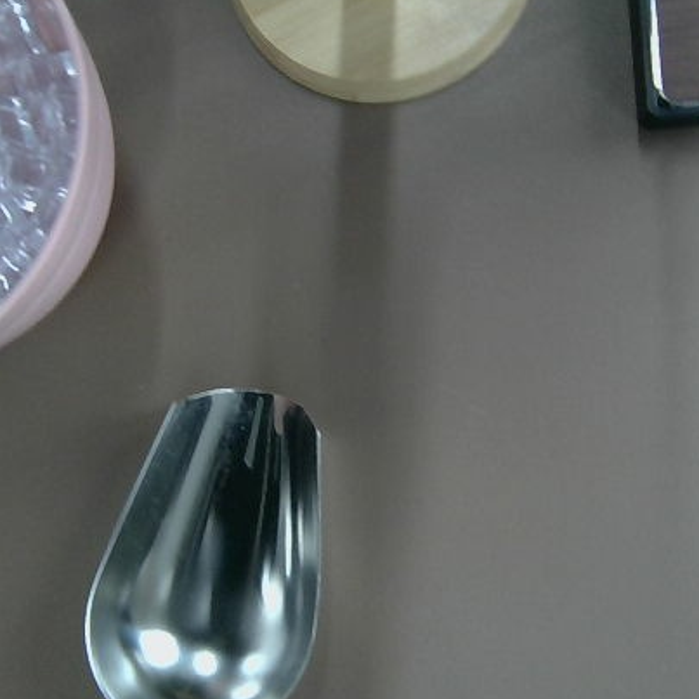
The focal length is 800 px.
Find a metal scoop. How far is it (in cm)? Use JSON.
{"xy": [203, 595], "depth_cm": 34.7}
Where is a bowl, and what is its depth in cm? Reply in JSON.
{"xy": [65, 255], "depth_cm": 31.4}
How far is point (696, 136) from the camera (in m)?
0.377
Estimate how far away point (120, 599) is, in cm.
34.5
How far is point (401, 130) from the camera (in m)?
0.388
